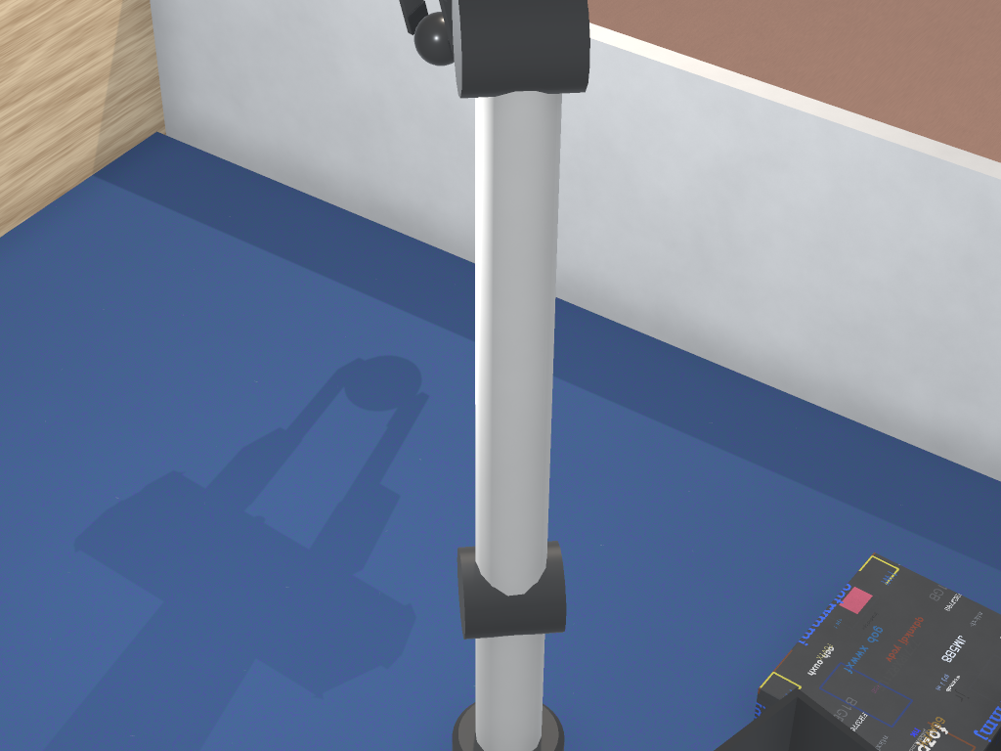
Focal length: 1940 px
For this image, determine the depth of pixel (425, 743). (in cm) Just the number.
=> 132
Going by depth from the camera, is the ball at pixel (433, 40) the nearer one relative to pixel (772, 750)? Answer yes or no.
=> no
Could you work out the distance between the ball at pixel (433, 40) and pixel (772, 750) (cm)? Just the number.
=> 63
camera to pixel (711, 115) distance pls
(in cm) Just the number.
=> 152
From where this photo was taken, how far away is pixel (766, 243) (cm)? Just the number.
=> 156
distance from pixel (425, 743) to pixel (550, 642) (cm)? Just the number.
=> 13
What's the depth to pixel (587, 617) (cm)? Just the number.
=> 141
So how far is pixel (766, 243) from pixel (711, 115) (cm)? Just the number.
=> 12
